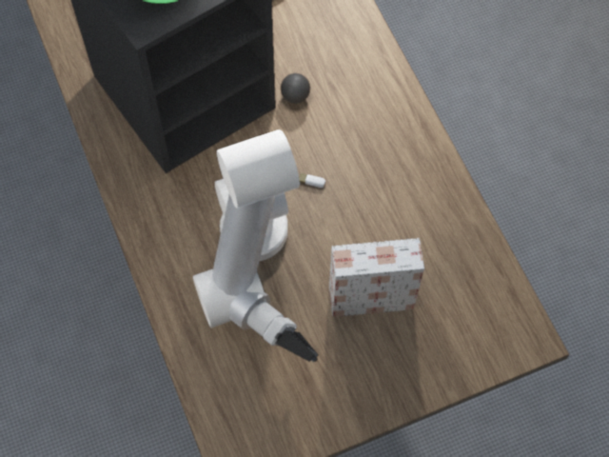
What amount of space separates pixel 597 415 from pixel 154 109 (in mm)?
1558

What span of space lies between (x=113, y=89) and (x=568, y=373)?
1.497 m

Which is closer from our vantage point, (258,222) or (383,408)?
(258,222)

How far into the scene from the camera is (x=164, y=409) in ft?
9.619

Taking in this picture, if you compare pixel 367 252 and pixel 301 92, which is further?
pixel 301 92

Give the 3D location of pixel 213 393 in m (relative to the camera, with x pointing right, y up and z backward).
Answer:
(-0.178, -0.323, -2.111)

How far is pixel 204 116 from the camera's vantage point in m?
2.362

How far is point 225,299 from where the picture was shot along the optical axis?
2.055 m

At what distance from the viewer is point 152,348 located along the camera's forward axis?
3.006m

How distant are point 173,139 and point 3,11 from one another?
1437 millimetres

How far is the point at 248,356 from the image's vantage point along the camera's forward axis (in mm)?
2144

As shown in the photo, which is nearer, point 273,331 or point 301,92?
point 273,331

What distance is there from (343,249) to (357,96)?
515 mm

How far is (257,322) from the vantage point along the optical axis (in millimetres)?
2048

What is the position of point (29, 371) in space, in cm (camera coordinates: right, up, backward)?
(-75.6, -39.5, -297.6)

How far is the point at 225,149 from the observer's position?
1.864 metres

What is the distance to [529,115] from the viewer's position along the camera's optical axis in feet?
10.942
